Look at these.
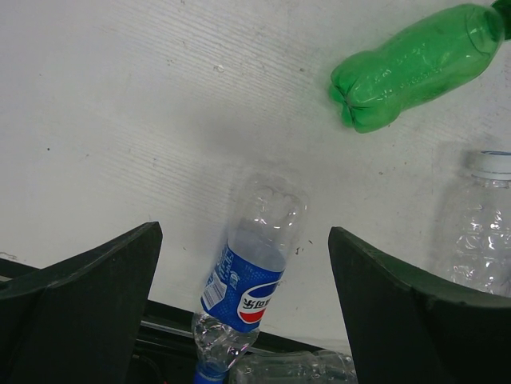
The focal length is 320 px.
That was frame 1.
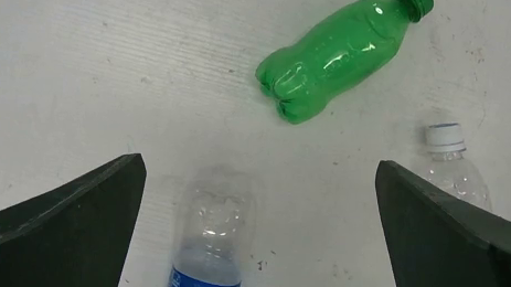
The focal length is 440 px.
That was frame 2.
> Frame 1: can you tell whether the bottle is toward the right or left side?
Right.
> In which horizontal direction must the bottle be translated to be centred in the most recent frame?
Left.
